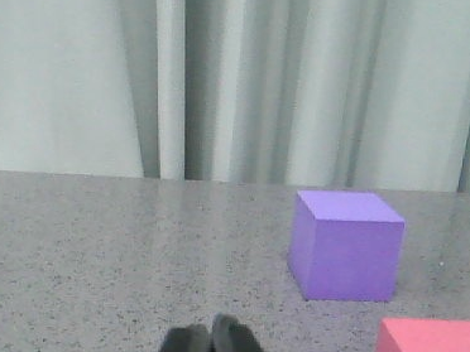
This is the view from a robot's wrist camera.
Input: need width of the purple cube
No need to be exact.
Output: 8 cm
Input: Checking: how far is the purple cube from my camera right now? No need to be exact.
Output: 41 cm
